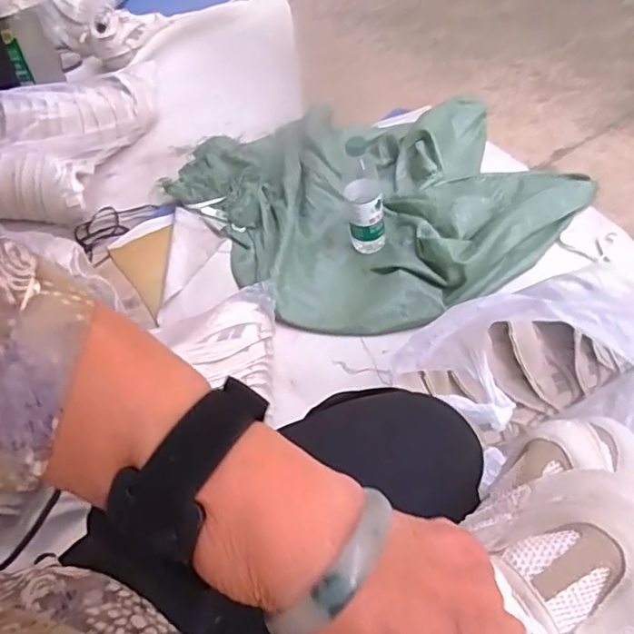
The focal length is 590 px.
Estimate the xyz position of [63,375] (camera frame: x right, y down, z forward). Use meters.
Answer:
(-0.089, 0.021, 0.206)

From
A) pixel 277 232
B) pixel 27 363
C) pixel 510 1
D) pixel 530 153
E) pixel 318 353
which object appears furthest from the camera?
pixel 510 1

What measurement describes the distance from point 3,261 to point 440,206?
890 mm

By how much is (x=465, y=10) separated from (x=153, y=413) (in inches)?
64.21

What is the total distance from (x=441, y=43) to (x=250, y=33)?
0.550 meters

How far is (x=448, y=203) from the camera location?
3.362 ft

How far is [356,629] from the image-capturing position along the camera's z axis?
0.210 metres

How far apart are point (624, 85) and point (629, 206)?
399 mm

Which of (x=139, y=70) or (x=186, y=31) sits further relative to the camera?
(x=186, y=31)

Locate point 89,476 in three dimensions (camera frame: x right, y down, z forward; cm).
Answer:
(-8.3, 5.8, 21.3)

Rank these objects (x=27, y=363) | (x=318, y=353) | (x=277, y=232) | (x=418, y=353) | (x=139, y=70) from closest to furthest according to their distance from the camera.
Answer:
(x=27, y=363) → (x=418, y=353) → (x=318, y=353) → (x=277, y=232) → (x=139, y=70)

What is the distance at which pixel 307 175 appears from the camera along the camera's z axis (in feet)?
3.751

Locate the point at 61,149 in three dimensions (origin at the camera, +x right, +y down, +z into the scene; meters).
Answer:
(-0.546, -0.358, 1.252)

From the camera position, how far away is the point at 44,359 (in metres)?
0.207

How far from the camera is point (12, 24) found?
1.481m

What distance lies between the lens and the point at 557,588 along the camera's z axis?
30.7 centimetres

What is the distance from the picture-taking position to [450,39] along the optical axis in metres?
1.478

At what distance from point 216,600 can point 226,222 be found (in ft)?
2.962

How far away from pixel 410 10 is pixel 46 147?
1042 millimetres

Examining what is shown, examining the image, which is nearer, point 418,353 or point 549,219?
point 418,353

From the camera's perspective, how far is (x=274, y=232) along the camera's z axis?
3.584 ft

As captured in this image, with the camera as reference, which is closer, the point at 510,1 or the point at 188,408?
the point at 188,408

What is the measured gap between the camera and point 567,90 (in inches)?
52.03
